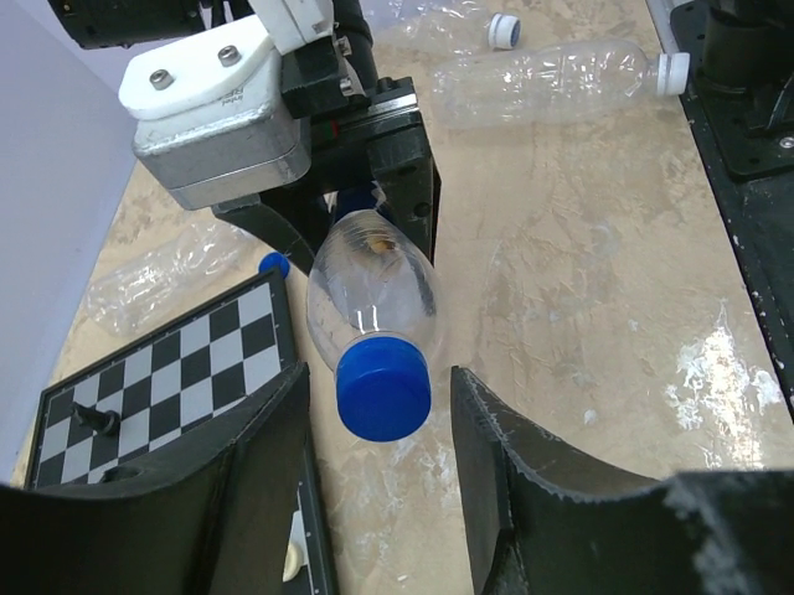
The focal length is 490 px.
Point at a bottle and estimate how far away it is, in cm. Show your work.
Pixel: (577, 81)
Edges: (431, 103), (688, 65)
Span in the image = √((688 - 431)² + (103 - 65)²) = 260 px
Actual span ≈ 21.2 cm
Distance = focal length · actual span / span in the image = 490 · 21.2 / 260 = 40.0 cm
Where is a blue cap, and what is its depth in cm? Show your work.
Pixel: (381, 372)
Edges: (383, 337), (383, 441)
Span in the image = 441 - 337 = 104 px
Actual span ≈ 3.3 cm
Distance = focal length · actual span / span in the image = 490 · 3.3 / 104 = 15.5 cm
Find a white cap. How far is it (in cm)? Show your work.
Pixel: (505, 25)
Edges: (489, 30), (520, 30)
Span in the image = 520 - 489 = 31 px
Actual span ≈ 3.3 cm
Distance = focal length · actual span / span in the image = 490 · 3.3 / 31 = 52.2 cm
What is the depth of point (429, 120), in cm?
50.6
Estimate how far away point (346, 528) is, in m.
0.344
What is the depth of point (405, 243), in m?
0.196
